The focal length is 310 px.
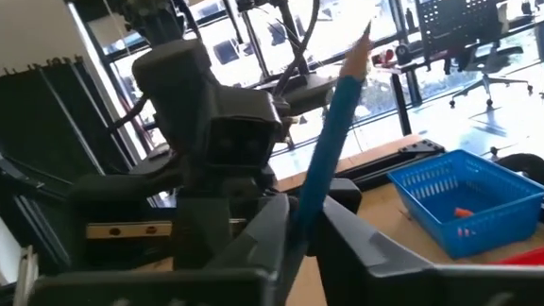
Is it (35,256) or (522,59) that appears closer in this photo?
(35,256)

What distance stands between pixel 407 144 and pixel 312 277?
1.270ft

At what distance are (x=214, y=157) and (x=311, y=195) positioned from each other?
12.5cm

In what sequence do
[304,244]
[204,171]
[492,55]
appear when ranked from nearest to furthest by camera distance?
[304,244] → [204,171] → [492,55]

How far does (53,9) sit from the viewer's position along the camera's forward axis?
108.17 inches

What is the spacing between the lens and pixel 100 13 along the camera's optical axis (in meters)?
2.960

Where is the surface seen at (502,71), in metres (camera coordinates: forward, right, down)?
(2.956, 2.265, -0.801)

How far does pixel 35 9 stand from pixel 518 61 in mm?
4443

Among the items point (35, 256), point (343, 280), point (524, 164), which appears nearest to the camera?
point (343, 280)

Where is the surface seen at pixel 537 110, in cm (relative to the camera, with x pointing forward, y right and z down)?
(244.0, 215.7, -34.8)

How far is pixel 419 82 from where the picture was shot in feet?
10.402

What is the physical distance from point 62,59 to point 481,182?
11.139 feet

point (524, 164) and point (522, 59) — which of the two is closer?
point (524, 164)

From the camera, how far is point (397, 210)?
17.77 inches

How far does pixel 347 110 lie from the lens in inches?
3.03

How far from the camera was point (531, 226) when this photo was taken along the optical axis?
31.3 centimetres

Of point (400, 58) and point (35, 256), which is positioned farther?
point (400, 58)

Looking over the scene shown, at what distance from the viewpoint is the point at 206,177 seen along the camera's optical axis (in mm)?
202

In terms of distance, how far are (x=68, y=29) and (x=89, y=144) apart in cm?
107.4

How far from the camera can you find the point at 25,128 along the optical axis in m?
2.760

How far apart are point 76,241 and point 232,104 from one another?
12.6cm

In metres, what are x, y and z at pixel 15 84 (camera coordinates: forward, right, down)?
(2.710, -2.272, -0.606)

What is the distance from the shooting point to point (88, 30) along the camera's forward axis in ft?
9.889
